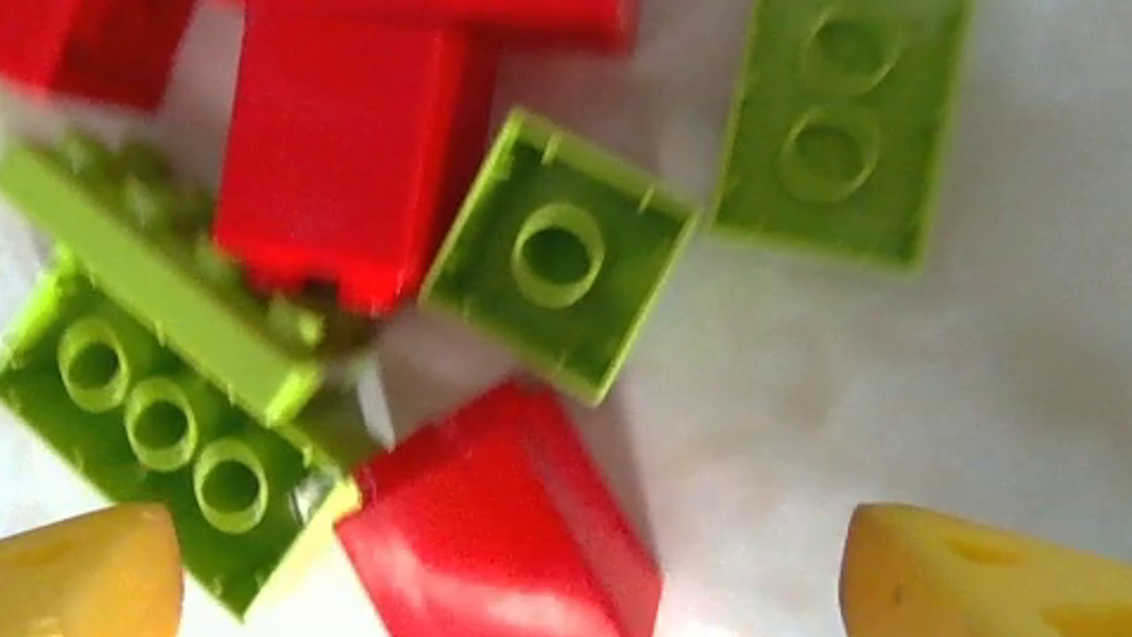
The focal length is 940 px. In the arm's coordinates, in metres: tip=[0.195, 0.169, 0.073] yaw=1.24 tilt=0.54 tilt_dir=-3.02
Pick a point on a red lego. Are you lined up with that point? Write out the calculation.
Red lego: pixel (489, 531)
Going straight down, the gripper lands at: (611, 419)
Offset right in the image ≈ -0.013 m
Offset up in the image ≈ -0.011 m
Image right, in the arm's axes = (cos(yaw), sin(yaw)) = (cos(1.24), sin(1.24)) = (0.325, 0.946)
Image up, in the arm's axes = (-sin(yaw), cos(yaw)) = (-0.946, 0.325)
Move = offset right × image right + offset up × image up = -0.013 × (0.325, 0.946) + (-0.011) × (-0.946, 0.325) = (0.006, -0.016) m
Target = tip + move = (0.195, 0.169) + (0.006, -0.016) = (0.201, 0.153) m
Length of the move = √(0.006² + (-0.016)²) = 0.017 m
Lined up (within 0.02 m)? 0.017 < 0.02, so yes
